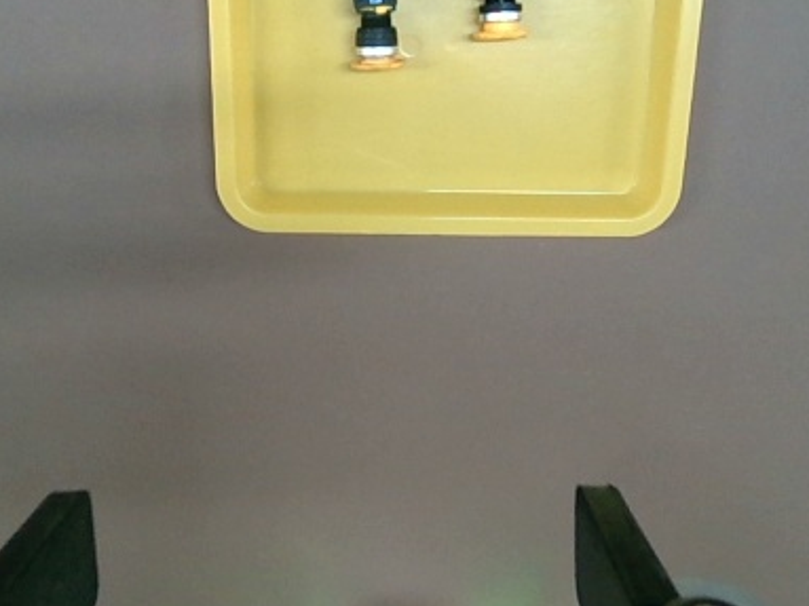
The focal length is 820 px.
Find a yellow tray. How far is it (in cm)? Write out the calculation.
Position in the image: (277, 121)
Endpoints: (210, 35), (698, 42)
Apparent span = √((698 − 210)² + (42 − 35)²) = 488 px
Real span ≈ 33.4 cm
Depth = focal length × real span / apparent span = 820 × 33.4 / 488 = 56.1 cm
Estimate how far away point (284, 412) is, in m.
0.66
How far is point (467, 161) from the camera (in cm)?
60.4
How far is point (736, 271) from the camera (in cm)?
62.2
